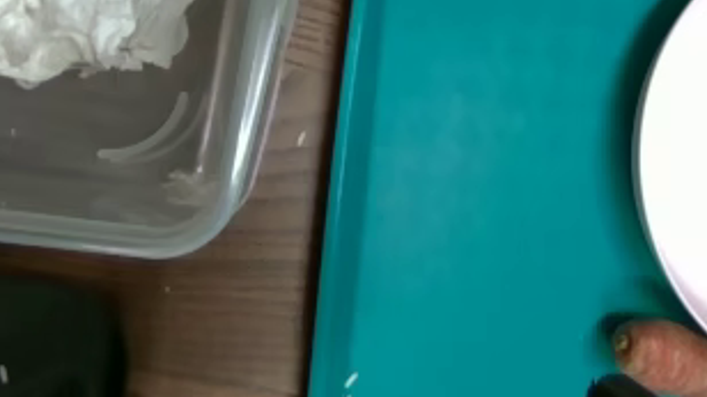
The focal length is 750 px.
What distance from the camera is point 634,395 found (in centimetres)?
8.6

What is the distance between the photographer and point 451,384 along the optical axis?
0.983ft

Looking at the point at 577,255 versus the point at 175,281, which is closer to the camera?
the point at 175,281

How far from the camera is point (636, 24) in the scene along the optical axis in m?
0.304

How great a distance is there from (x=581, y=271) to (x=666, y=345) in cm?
4.1

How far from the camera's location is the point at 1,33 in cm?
22.9

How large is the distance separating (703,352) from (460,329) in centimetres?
9.2

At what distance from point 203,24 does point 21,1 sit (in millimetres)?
64

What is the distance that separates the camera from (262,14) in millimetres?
182

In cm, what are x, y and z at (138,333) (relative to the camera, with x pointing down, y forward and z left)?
(5.0, 28.1, 8.0)

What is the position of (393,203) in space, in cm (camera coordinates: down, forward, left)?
(0.1, 29.2, -1.5)

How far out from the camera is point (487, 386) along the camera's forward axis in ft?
0.991

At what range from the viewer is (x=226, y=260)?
28.5 cm

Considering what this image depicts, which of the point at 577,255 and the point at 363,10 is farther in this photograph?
the point at 577,255

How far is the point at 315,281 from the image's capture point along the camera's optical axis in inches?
11.46

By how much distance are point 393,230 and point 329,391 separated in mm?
65

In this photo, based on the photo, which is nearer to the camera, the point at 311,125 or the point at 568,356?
the point at 311,125

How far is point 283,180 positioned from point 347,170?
0.99 inches

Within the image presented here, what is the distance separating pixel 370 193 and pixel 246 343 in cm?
7.4

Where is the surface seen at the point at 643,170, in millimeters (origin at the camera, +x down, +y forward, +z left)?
(-11, 287, -111)

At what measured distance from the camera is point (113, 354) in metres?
0.277
